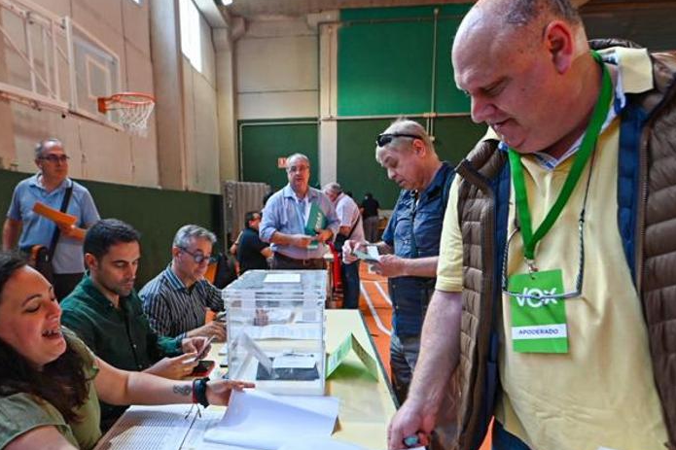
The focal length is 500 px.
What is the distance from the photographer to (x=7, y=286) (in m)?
0.94

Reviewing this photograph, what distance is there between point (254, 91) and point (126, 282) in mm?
10578

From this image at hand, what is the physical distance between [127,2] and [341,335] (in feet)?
21.3

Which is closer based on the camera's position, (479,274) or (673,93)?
(673,93)

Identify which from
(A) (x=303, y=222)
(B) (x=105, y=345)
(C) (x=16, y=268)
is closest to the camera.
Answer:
(C) (x=16, y=268)

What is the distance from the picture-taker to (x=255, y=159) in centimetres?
1190

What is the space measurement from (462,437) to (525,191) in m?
0.56

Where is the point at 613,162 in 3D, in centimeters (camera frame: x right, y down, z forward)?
(47, -10, 94)

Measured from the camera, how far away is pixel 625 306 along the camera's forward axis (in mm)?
884

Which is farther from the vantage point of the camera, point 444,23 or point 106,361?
point 444,23

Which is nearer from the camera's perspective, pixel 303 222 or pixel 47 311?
pixel 47 311

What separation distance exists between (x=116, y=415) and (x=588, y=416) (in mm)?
1337

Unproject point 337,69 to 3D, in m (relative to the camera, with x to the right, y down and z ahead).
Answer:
(-0.09, -3.30, 11.44)

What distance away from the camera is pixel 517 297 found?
1.00 meters

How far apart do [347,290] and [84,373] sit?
12.6 feet

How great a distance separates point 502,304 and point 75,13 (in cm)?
583

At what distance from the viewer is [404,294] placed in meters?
2.34

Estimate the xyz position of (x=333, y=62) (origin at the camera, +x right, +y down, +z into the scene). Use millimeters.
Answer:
(-178, -3437, 11434)

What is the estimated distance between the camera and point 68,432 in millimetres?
927

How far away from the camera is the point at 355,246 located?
2.61 metres

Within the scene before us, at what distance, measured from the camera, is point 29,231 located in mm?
3070

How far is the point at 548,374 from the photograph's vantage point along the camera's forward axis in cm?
96

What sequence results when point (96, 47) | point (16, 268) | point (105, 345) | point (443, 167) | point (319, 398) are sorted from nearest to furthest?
point (16, 268) → point (319, 398) → point (105, 345) → point (443, 167) → point (96, 47)
